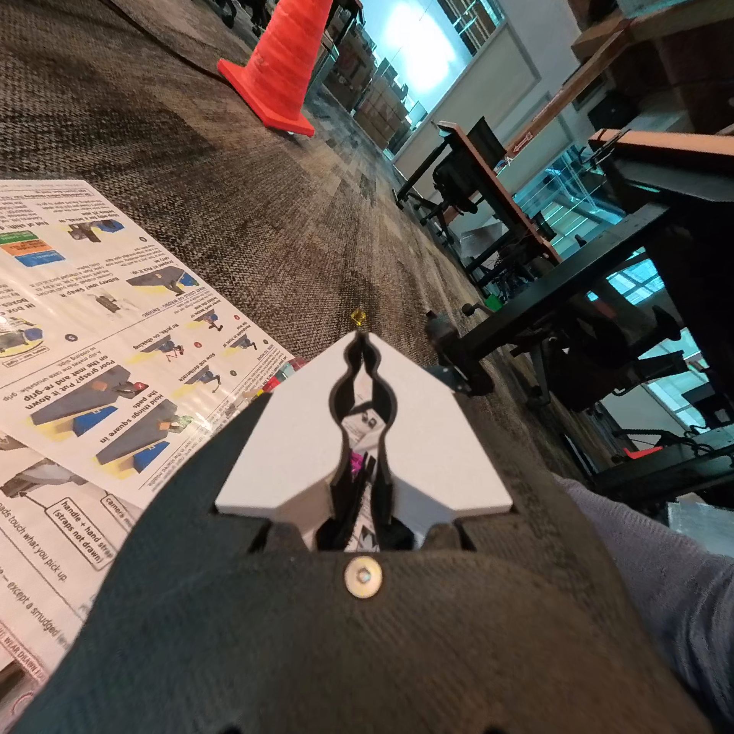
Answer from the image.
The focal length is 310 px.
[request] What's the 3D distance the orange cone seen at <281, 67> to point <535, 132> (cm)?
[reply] 472.0 cm
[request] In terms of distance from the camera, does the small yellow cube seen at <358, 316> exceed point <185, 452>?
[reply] yes
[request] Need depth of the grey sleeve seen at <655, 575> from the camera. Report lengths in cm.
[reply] 32.2 cm
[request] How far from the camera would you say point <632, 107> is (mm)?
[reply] 4771 mm
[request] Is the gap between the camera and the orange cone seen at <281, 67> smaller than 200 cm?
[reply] yes
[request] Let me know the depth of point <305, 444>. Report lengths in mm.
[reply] 79 mm
